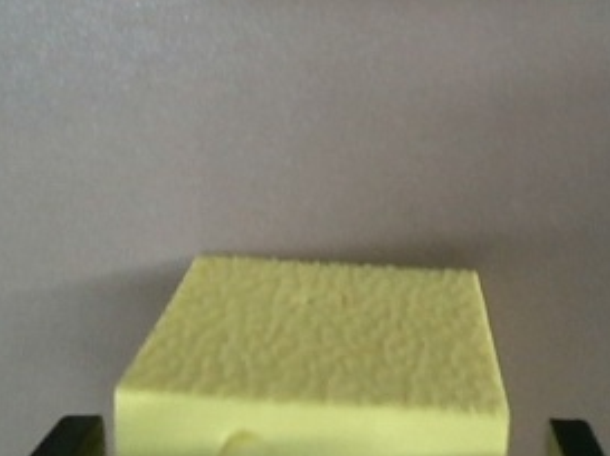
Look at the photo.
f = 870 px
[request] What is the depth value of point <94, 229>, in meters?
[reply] 0.193 m
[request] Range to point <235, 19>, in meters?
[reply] 0.176 m
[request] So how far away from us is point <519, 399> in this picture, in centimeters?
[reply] 19.6 cm
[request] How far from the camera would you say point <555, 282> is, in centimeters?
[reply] 18.7 cm
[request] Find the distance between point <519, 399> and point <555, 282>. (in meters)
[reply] 0.029 m
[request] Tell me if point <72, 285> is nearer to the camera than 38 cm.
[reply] yes
